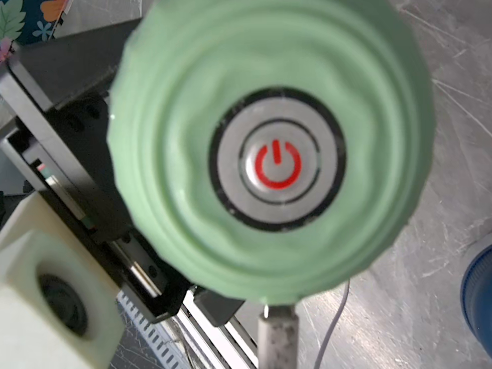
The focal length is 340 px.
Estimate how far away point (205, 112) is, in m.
0.06
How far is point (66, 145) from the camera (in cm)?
12.4
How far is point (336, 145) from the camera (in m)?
0.07
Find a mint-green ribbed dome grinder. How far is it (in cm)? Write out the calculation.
Pixel: (272, 130)
Opposite edges: (118, 187), (424, 65)
Span in the image = sqrt((424 - 118)^2 + (187 - 65)^2) = 329 px
Actual span ≈ 6.6 cm
Depth = focal length * actual span / span in the image = 340 * 6.6 / 329 = 6.8 cm
